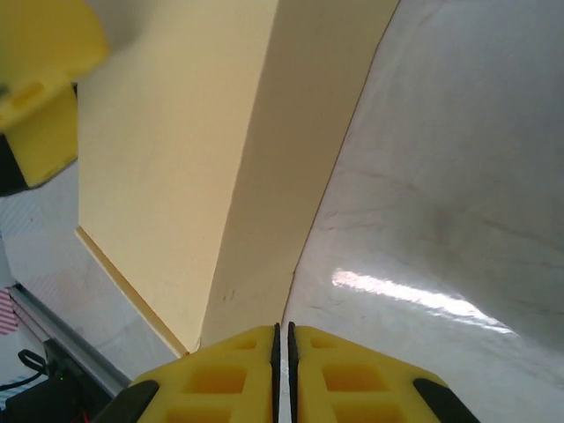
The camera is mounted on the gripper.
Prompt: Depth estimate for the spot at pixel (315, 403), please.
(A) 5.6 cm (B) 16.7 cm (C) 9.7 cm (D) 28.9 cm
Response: (A)

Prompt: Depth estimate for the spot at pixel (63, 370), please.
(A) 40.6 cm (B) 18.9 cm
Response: (A)

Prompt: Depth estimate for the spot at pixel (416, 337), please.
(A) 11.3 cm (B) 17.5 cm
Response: (A)

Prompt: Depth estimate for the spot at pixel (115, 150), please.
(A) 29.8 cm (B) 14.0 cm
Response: (B)

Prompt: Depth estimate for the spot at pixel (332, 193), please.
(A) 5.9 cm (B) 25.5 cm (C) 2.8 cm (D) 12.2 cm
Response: (D)

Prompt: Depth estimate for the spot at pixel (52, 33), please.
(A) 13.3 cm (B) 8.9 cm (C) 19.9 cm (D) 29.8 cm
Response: (B)

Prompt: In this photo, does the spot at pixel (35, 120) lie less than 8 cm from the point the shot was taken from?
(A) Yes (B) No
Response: (B)

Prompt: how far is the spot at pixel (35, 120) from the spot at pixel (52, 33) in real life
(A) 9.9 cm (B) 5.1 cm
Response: (A)

